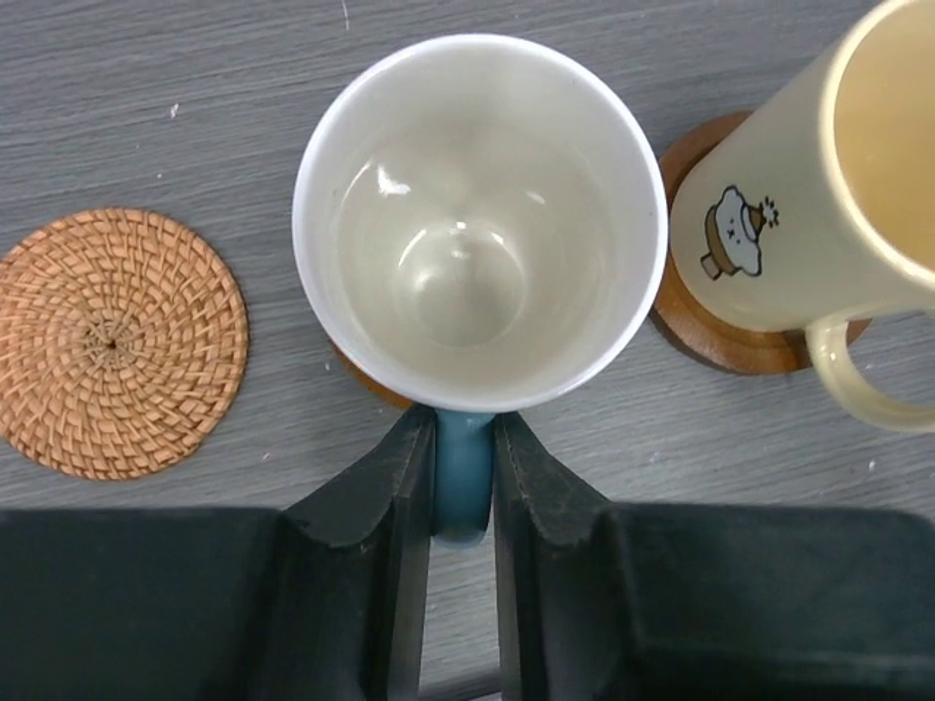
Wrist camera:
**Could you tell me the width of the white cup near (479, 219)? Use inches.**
3.0 in

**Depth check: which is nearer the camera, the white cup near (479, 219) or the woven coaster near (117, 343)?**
the white cup

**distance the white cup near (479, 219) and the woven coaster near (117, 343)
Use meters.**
0.155 m

